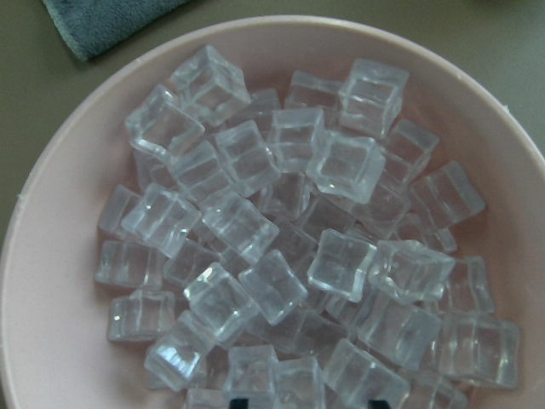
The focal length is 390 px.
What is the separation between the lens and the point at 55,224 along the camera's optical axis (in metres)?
0.160

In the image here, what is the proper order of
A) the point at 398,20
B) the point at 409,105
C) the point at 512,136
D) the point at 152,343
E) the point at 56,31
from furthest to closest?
the point at 56,31 > the point at 398,20 > the point at 152,343 > the point at 409,105 > the point at 512,136

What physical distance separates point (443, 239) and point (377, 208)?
0.032m

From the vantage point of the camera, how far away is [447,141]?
16.0cm

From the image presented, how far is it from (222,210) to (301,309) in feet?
0.181

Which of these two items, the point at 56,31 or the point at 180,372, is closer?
the point at 180,372

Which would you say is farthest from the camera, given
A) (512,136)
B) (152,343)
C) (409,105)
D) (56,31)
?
(56,31)

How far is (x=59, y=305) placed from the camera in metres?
0.161

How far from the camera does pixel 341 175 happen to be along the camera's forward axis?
0.166m

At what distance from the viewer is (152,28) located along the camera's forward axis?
269mm

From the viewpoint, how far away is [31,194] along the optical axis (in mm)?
147

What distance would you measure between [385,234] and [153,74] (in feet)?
0.380

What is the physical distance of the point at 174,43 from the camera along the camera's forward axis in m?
0.153

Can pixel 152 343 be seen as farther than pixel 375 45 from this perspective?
Yes

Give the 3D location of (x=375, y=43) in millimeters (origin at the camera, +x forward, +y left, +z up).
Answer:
(149, -38, 60)

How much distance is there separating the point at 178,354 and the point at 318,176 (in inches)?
3.84

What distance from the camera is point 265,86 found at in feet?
0.568

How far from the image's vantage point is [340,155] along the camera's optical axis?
0.542ft

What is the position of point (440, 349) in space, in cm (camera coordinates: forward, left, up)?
(15.6, -6.6, -5.8)

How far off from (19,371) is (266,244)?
4.00 inches

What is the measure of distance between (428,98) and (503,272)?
75mm

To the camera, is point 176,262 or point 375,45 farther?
point 176,262

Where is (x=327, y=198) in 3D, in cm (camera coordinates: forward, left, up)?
(16.7, -2.3, 0.2)
